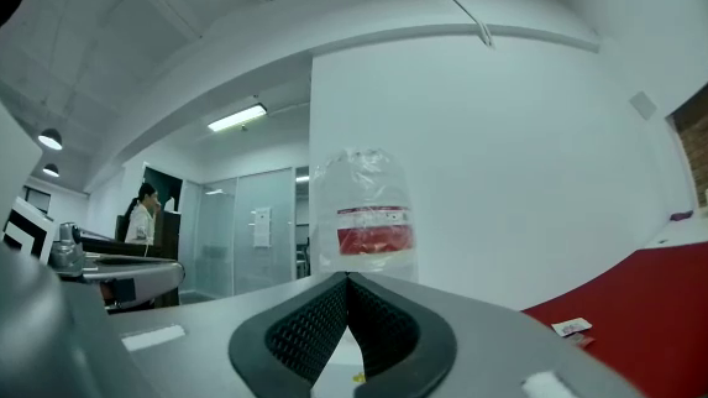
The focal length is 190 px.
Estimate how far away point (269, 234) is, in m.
2.716
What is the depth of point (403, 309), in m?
0.065
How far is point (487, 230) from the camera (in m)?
0.552
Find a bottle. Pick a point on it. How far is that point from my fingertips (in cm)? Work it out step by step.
Where the fingertips would meet: at (339, 264), depth ≈ 10.7 cm
Bottle: at (372, 216), depth ≈ 37.8 cm
Ahead = object depth − fingertip depth = 37.8 − 10.7 = 27.1 cm
Right of the fingertips ≈ 5.1 cm
Down from the fingertips ≈ 3.0 cm
Straight-line distance = √(ahead² + right² + down²) = √(27.1² + 5.1² + 3.0²) = 27.7 cm
